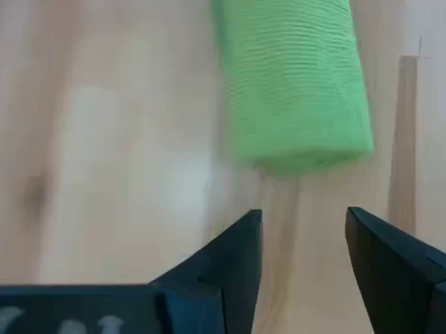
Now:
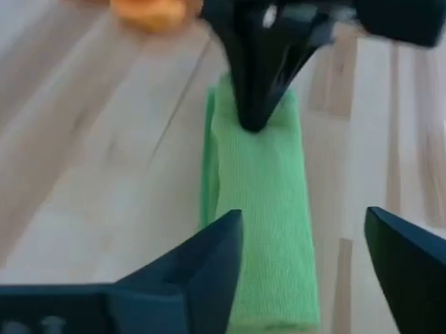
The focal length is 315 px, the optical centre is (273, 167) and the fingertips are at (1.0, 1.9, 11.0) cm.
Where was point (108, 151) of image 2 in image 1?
[113, 12]
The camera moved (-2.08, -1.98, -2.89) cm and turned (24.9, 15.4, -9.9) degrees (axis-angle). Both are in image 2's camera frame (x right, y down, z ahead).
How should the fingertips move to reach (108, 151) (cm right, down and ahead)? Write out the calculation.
In image 1: (113, 12)
Lens distortion: small
With the camera's turn undone = (113, 12) rotated by (-24.9, -15.4, 9.9) degrees = (40, 115)
Disparity in x = 40 − 108 = -68 px
Pixels from centre = 40 − 273 = -233 px
Depth = (focal length × move right − pixels from centre × move ahead) / disparity = (315 × (-2.08) − (-233) × (-2.89)) / (-68) = (-655.2 − 673.37) / (-68) = -1328.57 / (-68) = 19.5 cm
Right of the camera = (x − centre x) × depth / focal length = (108 − 273) × 19.5 / 315 = -10.2 cm
Down from the camera = (y − centre y) × depth / focal length = (151 − 167) × 19.5 / 315 = -1.0 cm
From the fingertips = (right, down, depth) − fingertips = (-10.2, -1.0, 19.5) − (1.0, 1.9, 11.0) = (-11.2, -2.9, 8.5) cm
Between the fingers? no
